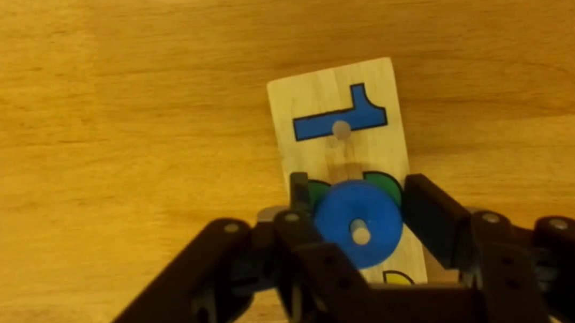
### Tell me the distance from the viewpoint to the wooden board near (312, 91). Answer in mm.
Seen from the camera, the wooden board near (312, 91) lies at a depth of 175 mm.

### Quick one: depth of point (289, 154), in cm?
The estimated depth of point (289, 154) from the camera is 17.8 cm.

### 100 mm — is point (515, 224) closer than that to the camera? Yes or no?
No

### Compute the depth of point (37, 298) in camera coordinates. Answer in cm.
Point (37, 298) appears at a camera distance of 20.9 cm.

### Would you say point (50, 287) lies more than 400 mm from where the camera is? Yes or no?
No

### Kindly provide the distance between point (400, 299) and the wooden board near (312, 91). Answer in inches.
A string stretched from point (400, 299) to the wooden board near (312, 91) would measure 4.2 in.

